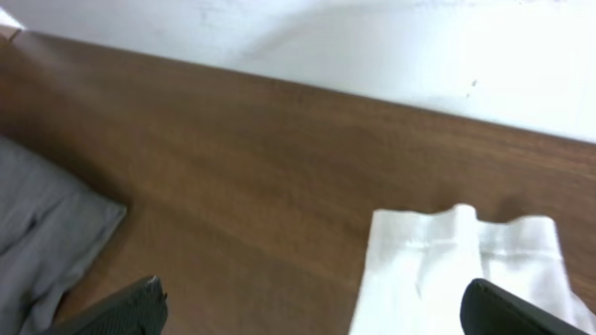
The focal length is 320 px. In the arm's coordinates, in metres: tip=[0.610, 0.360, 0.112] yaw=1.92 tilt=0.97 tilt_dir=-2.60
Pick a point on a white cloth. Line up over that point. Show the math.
White cloth: pixel (431, 251)
Spot straight below the gripper: (362, 326)
Offset right in the image ~ 0.043 m
Offset up in the image ~ 0.037 m
Image right, in the arm's axes = (cos(yaw), sin(yaw)) = (cos(1.92), sin(1.92)) = (-0.342, 0.940)
Image up, in the arm's axes = (-sin(yaw), cos(yaw)) = (-0.940, -0.342)
Move = offset right * image right + offset up * image up = 0.043 * (-0.342, 0.940) + 0.037 * (-0.940, -0.342) = (-0.049, 0.028) m
New position = tip + move = (0.610, 0.360) + (-0.049, 0.028) = (0.561, 0.388) m
Distance to move = sqrt((-0.049)**2 + 0.028**2) = 0.056 m
Lined up already (within 0.02 m)? 0.056 >= 0.02, so no
